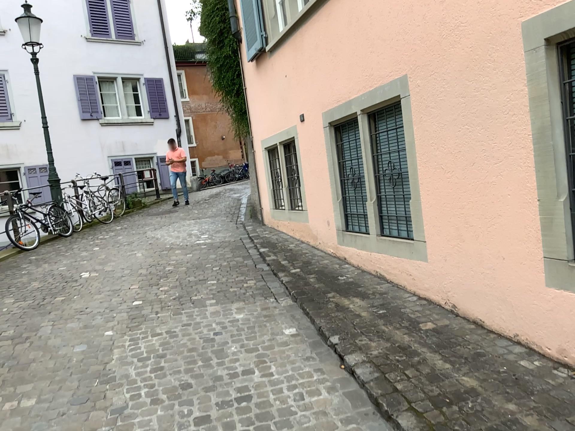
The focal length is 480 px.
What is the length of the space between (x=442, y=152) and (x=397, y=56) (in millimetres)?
850

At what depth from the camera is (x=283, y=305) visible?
4.25m

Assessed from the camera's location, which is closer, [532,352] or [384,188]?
[532,352]

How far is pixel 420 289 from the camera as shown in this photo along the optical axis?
12.3ft

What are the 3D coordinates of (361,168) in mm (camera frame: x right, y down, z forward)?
(739, -443, 4477)

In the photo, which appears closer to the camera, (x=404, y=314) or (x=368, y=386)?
(x=368, y=386)

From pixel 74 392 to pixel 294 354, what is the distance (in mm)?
1402

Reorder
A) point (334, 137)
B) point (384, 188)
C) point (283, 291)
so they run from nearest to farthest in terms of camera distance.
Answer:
point (384, 188), point (283, 291), point (334, 137)

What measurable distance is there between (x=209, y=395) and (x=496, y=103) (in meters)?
2.35

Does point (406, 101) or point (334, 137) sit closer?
point (406, 101)

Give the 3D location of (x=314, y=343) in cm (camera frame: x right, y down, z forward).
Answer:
(23, 90, 339)

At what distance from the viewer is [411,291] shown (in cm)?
394

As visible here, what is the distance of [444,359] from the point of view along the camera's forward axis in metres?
2.80

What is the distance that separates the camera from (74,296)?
4.98 metres

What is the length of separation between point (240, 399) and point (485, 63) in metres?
2.38

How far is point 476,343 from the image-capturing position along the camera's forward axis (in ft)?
9.70

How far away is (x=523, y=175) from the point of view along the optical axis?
2613 mm

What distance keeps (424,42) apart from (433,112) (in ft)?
1.54

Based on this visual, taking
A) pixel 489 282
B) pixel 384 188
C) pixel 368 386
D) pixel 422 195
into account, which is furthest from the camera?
pixel 384 188

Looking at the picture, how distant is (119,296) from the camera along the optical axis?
192 inches

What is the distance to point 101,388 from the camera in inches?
117

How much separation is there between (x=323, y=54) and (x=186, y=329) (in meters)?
2.91

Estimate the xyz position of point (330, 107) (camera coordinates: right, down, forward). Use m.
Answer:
(0.47, -1.07, 4.77)
